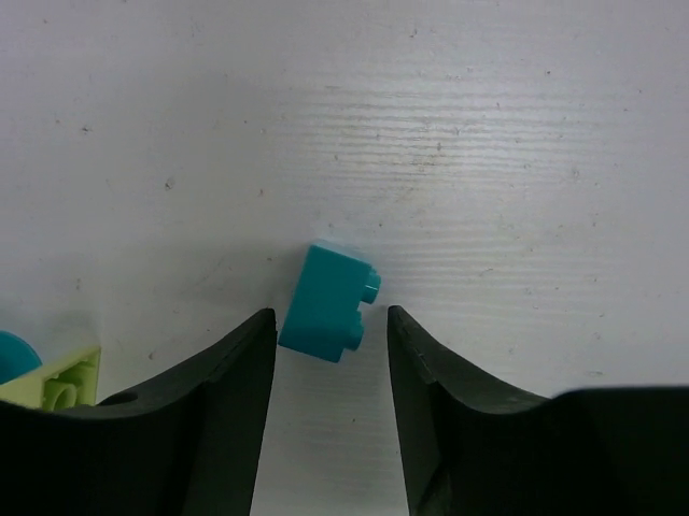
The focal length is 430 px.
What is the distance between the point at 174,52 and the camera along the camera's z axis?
0.474 feet

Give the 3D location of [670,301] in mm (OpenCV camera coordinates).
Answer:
(121, 15, 157)

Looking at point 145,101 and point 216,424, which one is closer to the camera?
point 216,424

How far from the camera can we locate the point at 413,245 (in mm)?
153

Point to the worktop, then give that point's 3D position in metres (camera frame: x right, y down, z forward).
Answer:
(517,129), at (0.060, -0.046, 0.149)

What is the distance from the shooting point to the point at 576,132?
0.149 metres

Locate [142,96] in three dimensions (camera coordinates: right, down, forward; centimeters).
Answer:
(-7.1, -5.7, 14.6)

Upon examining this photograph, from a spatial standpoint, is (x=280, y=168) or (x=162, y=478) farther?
(x=280, y=168)

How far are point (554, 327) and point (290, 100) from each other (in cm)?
12.6

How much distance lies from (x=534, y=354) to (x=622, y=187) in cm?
6.8

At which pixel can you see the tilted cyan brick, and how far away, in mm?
(326, 301), 132 mm

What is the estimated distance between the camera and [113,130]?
0.482 feet

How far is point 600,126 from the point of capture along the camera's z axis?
149 millimetres

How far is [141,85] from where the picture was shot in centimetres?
14.6

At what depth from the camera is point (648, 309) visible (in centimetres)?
15.7

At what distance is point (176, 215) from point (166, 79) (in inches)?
1.85

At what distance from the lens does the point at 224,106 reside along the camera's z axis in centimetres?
14.7

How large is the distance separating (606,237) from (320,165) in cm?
10.7
